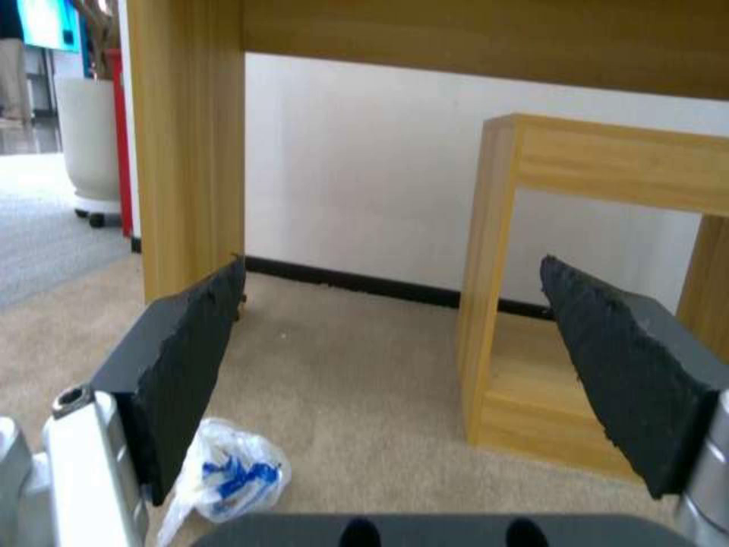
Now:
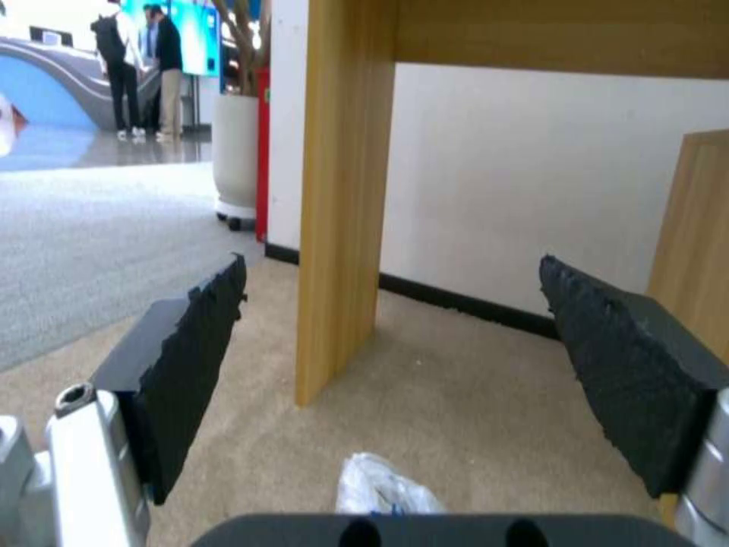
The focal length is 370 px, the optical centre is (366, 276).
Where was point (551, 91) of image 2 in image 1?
[394, 82]
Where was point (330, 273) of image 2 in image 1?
[180, 258]
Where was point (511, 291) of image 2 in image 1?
[373, 262]
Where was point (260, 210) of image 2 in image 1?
[125, 204]
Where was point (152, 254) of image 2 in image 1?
out of view
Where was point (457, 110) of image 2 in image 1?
[315, 98]
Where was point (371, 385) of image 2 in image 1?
[233, 362]
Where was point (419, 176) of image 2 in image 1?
[285, 161]
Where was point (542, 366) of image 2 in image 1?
[396, 325]
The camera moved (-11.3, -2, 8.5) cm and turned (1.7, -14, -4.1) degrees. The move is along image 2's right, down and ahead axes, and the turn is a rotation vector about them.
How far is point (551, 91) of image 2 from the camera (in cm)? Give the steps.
In image 1: (394, 82)
Lens distortion: small, but non-square pixels can throw off triangulation
Depth by eye ≈ 98.6 cm
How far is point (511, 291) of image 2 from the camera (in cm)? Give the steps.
In image 1: (373, 262)
Lens distortion: small
Corrected for the turn = (373, 262) rotated by (-1.7, 14, 4.1) degrees = (466, 277)
Parallax in x = 466 - 511 = -45 px
Pixels from centre = 466 - 366 = 100 px
Depth = (focal length * move right - pixels from centre * move ahead) / parallax = (370 * (-11.3) - 100 * 8.5) / (-45) = (-4181 - 850) / (-45) = -5031 / (-45) = 111.8 cm
